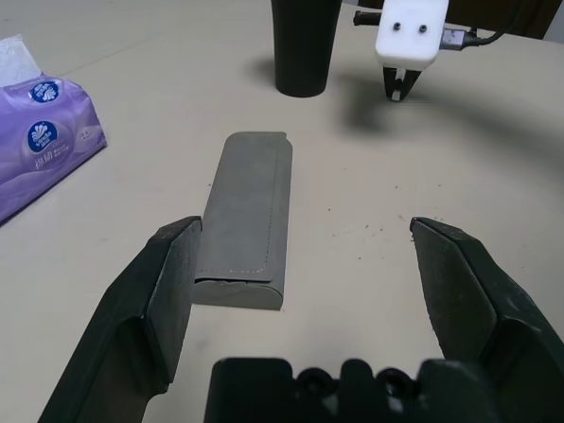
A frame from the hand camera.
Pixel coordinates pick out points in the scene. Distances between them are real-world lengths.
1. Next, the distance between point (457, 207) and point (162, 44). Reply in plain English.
Straight line: 0.451 m.
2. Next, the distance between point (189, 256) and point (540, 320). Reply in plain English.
Straight line: 0.088 m.
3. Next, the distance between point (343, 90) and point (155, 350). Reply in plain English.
Straight line: 0.409 m.
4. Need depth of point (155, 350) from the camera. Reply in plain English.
It's 0.082 m away.
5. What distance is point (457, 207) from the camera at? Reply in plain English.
Point (457, 207) sits about 0.297 m away.
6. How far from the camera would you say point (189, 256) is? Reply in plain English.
About 0.110 m from the camera.
